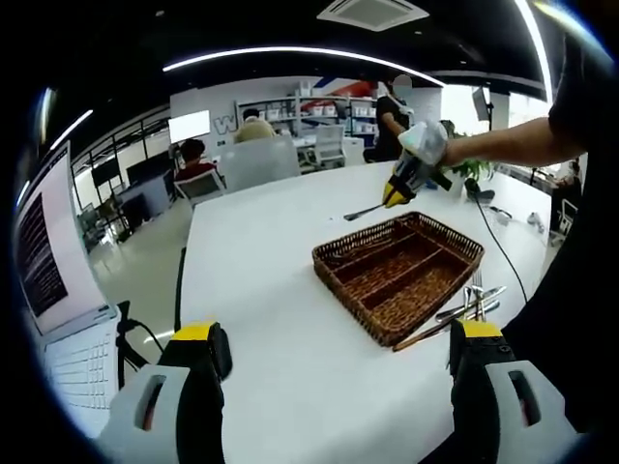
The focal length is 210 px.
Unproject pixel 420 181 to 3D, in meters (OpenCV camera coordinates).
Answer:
(0.179, -0.110, 0.356)

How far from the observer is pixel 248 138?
2047mm

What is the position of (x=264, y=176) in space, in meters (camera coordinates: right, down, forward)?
(-0.365, -0.358, 1.107)

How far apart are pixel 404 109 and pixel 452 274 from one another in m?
1.59

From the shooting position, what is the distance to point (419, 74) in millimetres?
3954

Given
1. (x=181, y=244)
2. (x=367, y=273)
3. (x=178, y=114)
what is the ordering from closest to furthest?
(x=367, y=273) < (x=181, y=244) < (x=178, y=114)

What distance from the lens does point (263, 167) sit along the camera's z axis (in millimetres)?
1097

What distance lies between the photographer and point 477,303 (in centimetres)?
31.9

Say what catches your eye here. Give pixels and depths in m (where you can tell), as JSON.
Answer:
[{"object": "spoon", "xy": [362, 212]}, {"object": "white desk", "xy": [280, 290], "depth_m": 0.401}, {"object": "wicker tray", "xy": [398, 275]}]

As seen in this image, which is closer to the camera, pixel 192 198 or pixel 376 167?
pixel 376 167

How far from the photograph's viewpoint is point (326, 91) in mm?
4978

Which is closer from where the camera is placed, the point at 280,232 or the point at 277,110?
the point at 280,232

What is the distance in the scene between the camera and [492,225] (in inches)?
22.66

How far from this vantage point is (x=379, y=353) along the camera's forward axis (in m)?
0.27

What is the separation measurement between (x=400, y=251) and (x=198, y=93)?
6577mm

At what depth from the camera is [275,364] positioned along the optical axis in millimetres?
262

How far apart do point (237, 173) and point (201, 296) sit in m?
0.86

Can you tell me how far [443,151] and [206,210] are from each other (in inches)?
36.66
